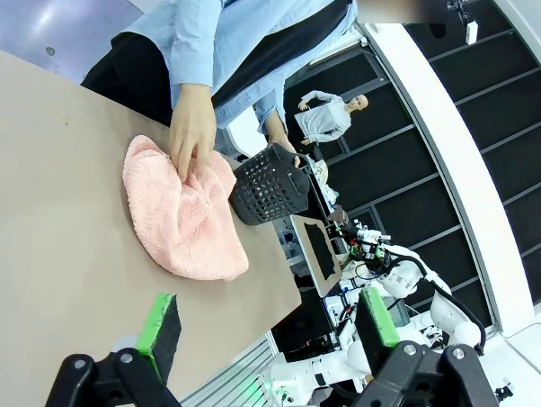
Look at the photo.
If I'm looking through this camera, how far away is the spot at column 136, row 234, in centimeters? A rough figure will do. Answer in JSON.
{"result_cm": 55}
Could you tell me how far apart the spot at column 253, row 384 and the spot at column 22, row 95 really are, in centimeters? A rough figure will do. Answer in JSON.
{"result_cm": 98}
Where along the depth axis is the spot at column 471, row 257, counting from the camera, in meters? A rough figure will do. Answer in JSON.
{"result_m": 4.28}
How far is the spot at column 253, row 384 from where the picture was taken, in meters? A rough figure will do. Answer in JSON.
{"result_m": 0.93}
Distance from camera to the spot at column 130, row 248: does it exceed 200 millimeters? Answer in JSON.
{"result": true}
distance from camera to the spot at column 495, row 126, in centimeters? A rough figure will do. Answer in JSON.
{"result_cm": 399}
